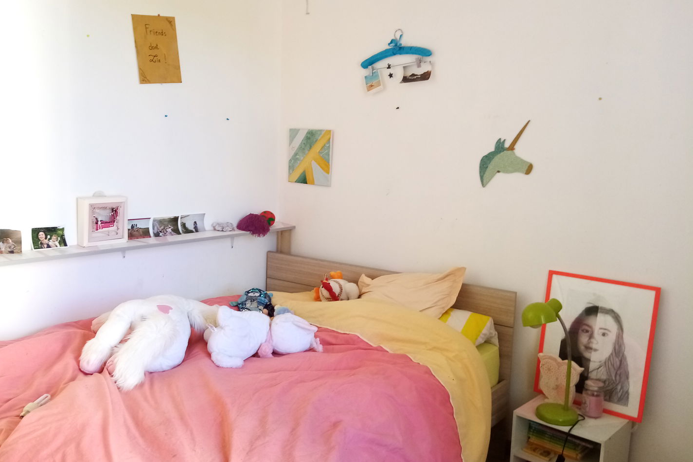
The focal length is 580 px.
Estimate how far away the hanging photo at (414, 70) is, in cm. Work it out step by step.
Edge pixels: (402, 70), (431, 70)
True span ≈ 13.5 cm
Span in the image = 431 - 402 = 29 px
Distance = focal length * true span / span in the image = 580 * 13.5 / 29 = 270.0 cm
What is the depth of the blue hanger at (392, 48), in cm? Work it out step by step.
Edge pixels: (360, 65), (431, 52)
True span ≈ 34.6 cm
Span in the image = sqrt((431 - 360)^2 + (65 - 52)^2) = 72 px
Distance = focal length * true span / span in the image = 580 * 34.6 / 72 = 278.7 cm
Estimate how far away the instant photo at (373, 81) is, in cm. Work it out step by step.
Edge pixels: (373, 69), (373, 92)
True span ≈ 11.3 cm
Span in the image = 92 - 69 = 23 px
Distance = focal length * true span / span in the image = 580 * 11.3 / 23 = 285.0 cm
